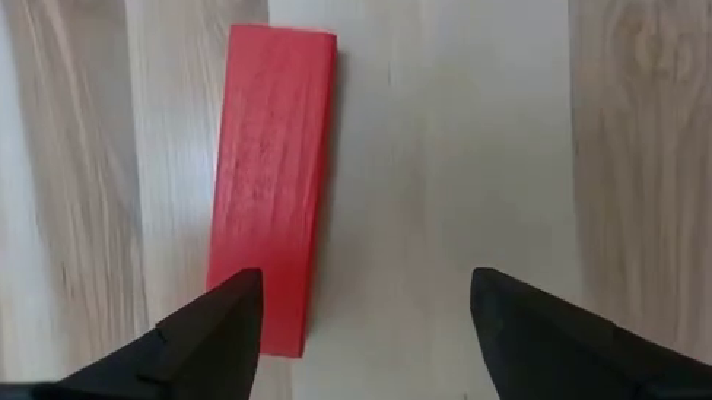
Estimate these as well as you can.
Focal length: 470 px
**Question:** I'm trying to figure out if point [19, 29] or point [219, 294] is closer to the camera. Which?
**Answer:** point [219, 294]

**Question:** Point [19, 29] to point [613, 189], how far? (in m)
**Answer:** 0.186 metres

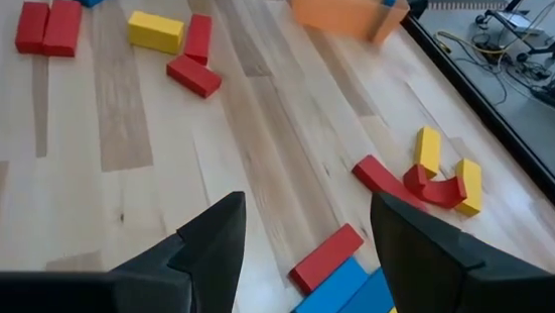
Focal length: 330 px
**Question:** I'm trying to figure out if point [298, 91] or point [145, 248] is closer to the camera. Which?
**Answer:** point [145, 248]

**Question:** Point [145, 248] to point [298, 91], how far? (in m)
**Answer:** 0.271 metres

